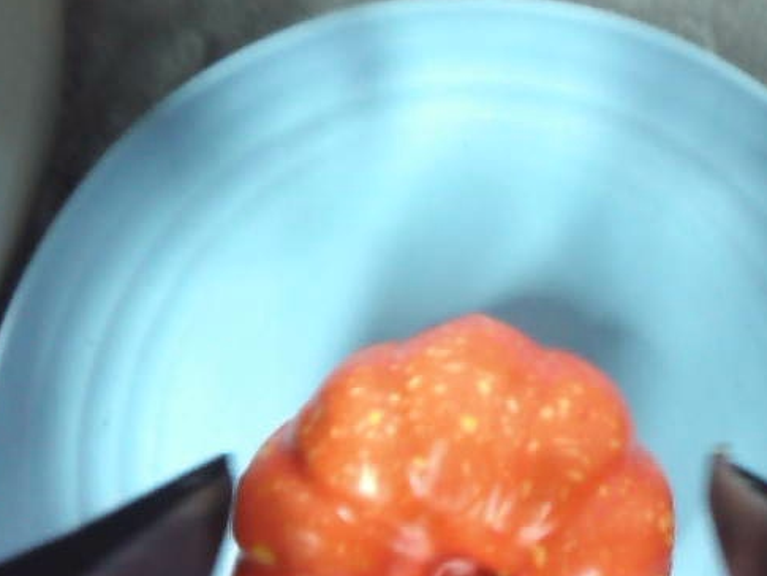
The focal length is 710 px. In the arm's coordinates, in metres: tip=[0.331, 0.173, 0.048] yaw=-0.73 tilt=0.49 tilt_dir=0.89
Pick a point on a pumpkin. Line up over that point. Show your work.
Pumpkin: at (460, 527)
Going straight down, the gripper lands at: (472, 472)
Gap right in the image ≈ -0.002 m
Gap up in the image ≈ -0.007 m
Image right, in the arm's axes = (cos(yaw), sin(yaw)) = (cos(-0.73), sin(-0.73)) = (0.745, -0.667)
Image up, in the arm's axes = (-sin(yaw), cos(yaw)) = (0.667, 0.745)
Move = gap right · image right + gap up · image up = -0.002 · (0.745, -0.667) + (-0.007) · (0.667, 0.745) = (-0.006, -0.004) m
Target = tip + move = (0.331, 0.173) + (-0.006, -0.004) = (0.325, 0.169) m
Distance to move = √((-0.006)² + (-0.004)²) = 0.007 m
Lined up before the move (within 0.02 m)? 0.007 < 0.02, so yes
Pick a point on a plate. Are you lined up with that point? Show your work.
Plate: at (460, 163)
Going straight down, the gripper lands at: (472, 472)
Gap right in the image ≈ -0.005 m
Gap up in the image ≈ 0.071 m
Image right, in the arm's axes = (cos(yaw), sin(yaw)) = (cos(-0.73), sin(-0.73)) = (0.745, -0.667)
Image up, in the arm's axes = (-sin(yaw), cos(yaw)) = (0.667, 0.745)
Move = gap right · image right + gap up · image up = -0.005 · (0.745, -0.667) + 0.071 · (0.667, 0.745) = (0.044, 0.056) m
Target = tip + move = (0.331, 0.173) + (0.044, 0.056) = (0.375, 0.229) m
Distance to move = √(0.044² + 0.056²) = 0.071 m
Lined up (within 0.02 m)? 0.071 ≥ 0.02, so no
